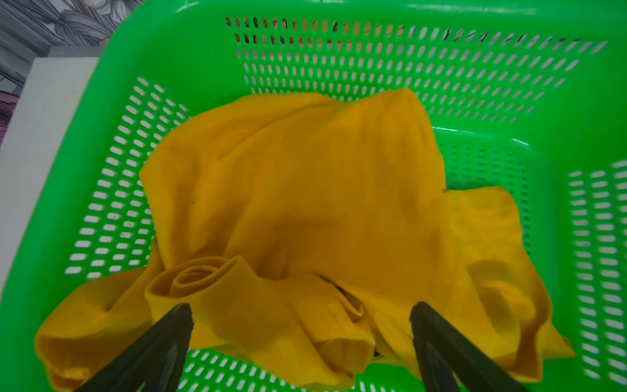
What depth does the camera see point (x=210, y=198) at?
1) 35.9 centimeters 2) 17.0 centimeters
2
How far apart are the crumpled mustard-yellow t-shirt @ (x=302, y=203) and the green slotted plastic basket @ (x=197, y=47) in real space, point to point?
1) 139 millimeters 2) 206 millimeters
1
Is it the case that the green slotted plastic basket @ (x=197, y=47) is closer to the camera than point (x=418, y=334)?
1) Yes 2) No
2
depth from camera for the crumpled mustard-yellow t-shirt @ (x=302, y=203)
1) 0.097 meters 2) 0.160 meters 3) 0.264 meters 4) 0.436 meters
2
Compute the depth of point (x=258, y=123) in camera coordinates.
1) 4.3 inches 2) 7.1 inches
2
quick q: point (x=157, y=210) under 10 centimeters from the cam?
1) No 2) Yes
1
